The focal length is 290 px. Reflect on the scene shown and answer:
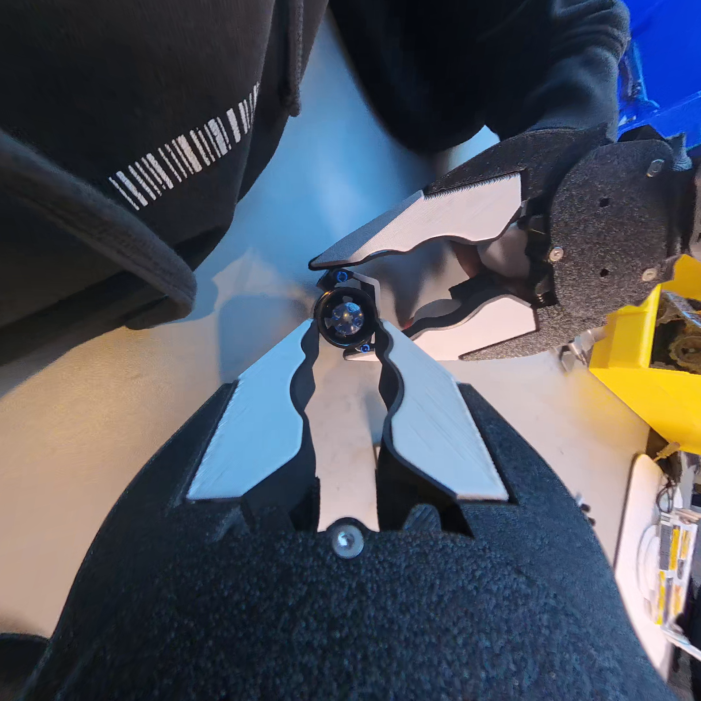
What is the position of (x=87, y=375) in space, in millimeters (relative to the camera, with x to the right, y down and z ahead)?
(-114, 11, 127)

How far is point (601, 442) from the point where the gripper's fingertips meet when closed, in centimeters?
35.4

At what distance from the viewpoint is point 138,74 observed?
6.7 centimetres

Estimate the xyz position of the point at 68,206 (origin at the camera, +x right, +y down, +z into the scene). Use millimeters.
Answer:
(-59, -30, 62)

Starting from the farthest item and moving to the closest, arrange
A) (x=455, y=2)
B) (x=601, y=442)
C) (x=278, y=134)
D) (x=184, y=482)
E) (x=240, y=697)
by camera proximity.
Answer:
(x=601, y=442) > (x=455, y=2) > (x=278, y=134) > (x=184, y=482) > (x=240, y=697)

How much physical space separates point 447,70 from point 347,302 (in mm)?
189

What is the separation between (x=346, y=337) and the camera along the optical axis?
0.474 feet

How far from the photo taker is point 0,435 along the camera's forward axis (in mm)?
114

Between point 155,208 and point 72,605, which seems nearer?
point 72,605

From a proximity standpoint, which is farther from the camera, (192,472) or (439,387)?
(439,387)

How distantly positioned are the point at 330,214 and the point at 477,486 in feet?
0.566

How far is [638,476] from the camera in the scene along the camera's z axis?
359 mm

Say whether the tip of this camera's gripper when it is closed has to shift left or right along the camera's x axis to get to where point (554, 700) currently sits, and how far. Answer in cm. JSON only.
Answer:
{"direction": "right", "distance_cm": 2.5}

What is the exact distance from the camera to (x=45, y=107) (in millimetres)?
58

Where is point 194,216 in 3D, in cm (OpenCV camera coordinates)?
(-5.5, -4.7, 10.3)

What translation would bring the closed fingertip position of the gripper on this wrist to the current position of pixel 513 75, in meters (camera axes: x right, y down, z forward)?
(0.100, -0.154, 0.027)

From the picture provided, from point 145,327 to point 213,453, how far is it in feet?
0.306

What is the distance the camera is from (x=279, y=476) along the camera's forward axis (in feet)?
0.219

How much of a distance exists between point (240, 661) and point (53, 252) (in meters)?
0.096

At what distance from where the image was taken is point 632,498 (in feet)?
1.148

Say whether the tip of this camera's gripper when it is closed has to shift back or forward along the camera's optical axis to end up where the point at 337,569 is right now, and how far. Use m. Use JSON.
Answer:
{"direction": "back", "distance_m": 0.104}

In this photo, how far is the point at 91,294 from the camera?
9.8cm

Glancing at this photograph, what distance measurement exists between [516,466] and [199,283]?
0.501 feet

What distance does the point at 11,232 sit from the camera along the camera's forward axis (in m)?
0.065

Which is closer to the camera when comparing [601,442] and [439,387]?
[439,387]

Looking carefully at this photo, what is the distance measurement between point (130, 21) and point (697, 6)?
2.185 ft

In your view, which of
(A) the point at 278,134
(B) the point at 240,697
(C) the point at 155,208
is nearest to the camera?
(B) the point at 240,697
